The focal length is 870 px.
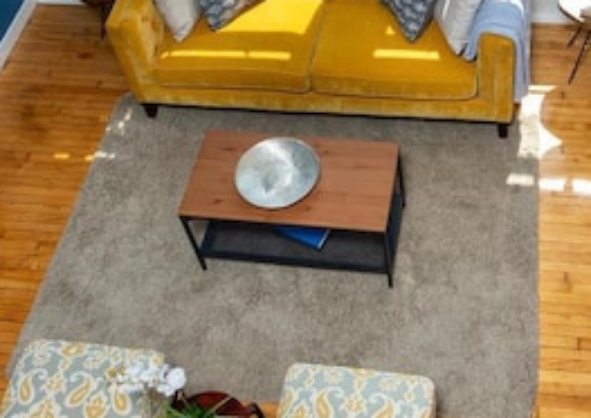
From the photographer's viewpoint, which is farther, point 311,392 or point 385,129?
point 385,129

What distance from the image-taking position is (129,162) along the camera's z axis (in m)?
4.52

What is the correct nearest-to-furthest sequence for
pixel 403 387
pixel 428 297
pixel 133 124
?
1. pixel 403 387
2. pixel 428 297
3. pixel 133 124

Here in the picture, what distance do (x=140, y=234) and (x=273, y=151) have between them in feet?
2.75

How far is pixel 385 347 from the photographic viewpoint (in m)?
3.75

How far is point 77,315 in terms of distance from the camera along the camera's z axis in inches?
159

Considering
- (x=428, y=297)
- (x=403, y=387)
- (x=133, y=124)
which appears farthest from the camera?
(x=133, y=124)

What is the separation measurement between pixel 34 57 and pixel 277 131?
1.65m

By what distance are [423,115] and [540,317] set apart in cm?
111

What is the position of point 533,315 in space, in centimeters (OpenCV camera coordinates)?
(100, 44, 376)

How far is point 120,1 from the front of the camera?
4262mm

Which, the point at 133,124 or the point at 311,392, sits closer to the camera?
the point at 311,392

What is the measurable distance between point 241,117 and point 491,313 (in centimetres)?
165

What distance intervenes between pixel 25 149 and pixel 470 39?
7.93 feet

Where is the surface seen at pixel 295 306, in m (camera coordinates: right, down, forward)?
(0.00, 0.42, 3.92)

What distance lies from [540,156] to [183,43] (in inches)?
73.0

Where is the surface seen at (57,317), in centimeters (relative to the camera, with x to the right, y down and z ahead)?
(-109, 49, 405)

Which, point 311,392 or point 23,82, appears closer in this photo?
point 311,392

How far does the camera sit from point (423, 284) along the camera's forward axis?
389 centimetres

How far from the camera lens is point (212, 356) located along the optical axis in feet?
12.6

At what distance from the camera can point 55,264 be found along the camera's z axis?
422 centimetres

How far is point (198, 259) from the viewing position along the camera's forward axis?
4.09 meters

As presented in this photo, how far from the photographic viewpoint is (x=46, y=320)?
406 cm
